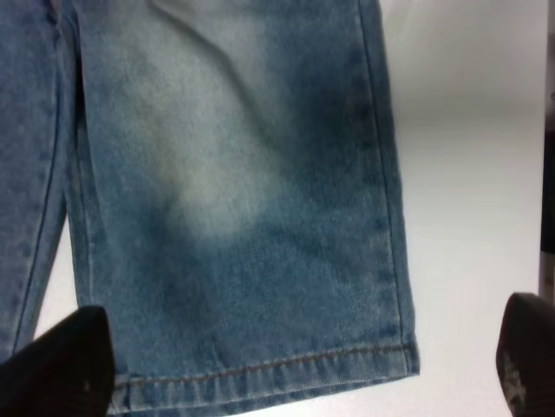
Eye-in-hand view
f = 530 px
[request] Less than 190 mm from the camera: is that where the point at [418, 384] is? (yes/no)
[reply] no
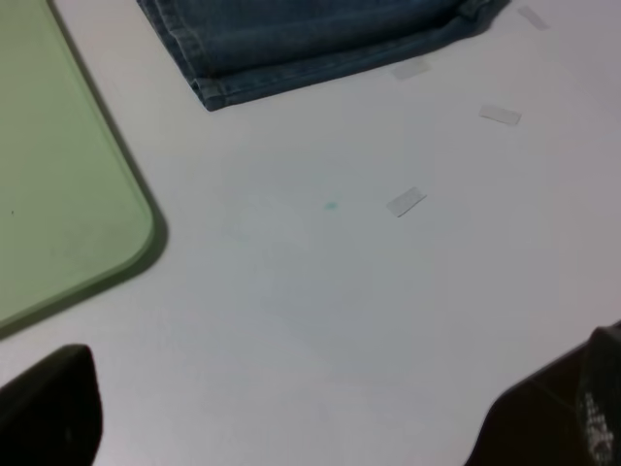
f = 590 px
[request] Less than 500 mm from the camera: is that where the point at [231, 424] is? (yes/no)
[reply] yes
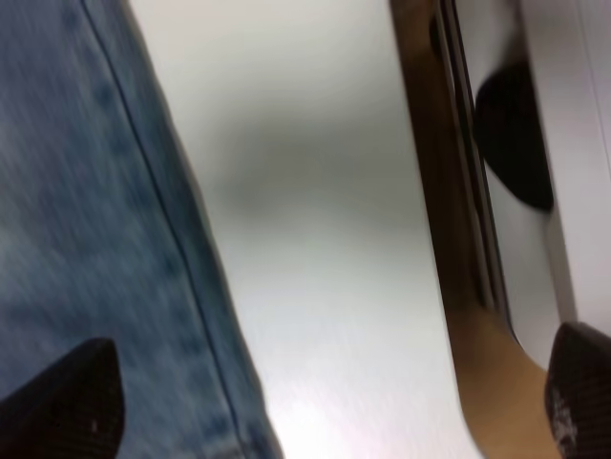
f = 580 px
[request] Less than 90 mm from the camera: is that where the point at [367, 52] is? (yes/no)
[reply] no
